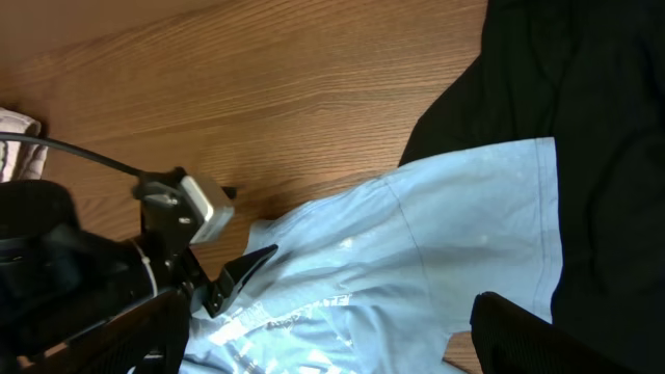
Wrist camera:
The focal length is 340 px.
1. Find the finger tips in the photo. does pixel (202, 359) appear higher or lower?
lower
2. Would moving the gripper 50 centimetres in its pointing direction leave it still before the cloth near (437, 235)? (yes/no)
no
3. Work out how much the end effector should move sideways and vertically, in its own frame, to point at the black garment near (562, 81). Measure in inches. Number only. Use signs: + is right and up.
[9.3, 1.0]
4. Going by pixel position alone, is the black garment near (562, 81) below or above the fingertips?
above
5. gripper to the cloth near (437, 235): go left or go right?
right
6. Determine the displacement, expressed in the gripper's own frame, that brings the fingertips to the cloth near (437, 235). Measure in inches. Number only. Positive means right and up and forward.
[4.6, -5.2, 9.6]
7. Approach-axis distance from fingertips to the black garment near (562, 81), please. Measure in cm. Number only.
28.5
